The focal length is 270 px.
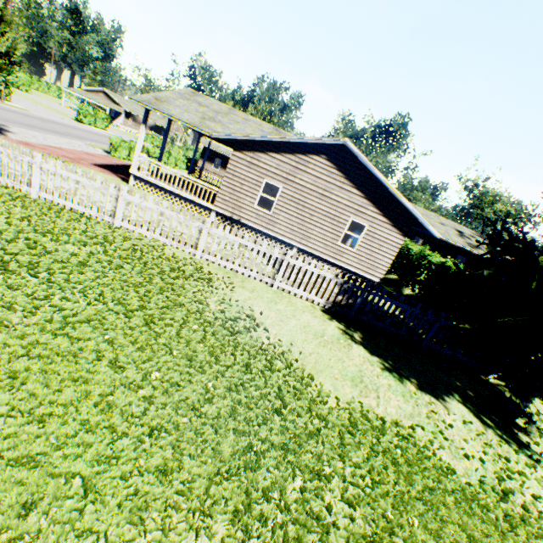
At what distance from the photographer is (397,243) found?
47.9 ft

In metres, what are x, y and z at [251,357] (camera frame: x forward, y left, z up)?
(4.64, 0.34, -1.47)

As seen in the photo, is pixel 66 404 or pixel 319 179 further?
pixel 319 179

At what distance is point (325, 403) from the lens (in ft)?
14.2

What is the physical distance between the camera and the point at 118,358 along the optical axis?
355cm

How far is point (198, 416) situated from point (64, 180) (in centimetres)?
776

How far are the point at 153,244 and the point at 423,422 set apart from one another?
7441 millimetres

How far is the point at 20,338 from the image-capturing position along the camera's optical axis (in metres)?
3.30

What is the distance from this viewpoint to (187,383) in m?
3.65

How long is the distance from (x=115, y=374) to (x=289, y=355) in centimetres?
298

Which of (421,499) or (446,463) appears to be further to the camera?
(446,463)

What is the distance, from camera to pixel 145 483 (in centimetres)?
248

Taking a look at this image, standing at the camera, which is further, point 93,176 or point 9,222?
point 93,176

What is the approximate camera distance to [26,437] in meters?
2.36

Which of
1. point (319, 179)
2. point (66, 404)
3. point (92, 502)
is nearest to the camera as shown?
point (92, 502)

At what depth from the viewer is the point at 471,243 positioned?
95.7 ft

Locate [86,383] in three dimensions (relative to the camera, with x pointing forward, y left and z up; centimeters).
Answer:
(304, 206, -125)

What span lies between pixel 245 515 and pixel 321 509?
87 centimetres

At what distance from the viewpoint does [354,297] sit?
8.04 meters

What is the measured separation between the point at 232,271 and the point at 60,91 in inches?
3831

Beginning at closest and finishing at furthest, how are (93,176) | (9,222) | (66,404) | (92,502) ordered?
1. (92,502)
2. (66,404)
3. (9,222)
4. (93,176)

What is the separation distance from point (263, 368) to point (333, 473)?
171cm

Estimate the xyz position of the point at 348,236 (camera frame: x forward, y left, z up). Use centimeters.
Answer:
(2456, -695, 319)
